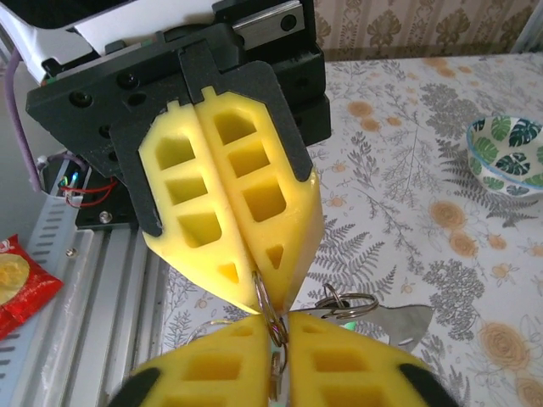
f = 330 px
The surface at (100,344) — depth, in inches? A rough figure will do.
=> 12 in or so.
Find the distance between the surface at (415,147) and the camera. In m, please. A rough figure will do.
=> Somewhere near 0.46 m.
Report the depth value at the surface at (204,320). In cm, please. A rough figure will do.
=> Depth: 31 cm.
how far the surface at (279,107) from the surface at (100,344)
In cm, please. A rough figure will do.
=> The distance is about 30 cm.
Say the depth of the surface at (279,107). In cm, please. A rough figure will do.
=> Roughly 10 cm.
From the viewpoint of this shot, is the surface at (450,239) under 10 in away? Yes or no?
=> No.
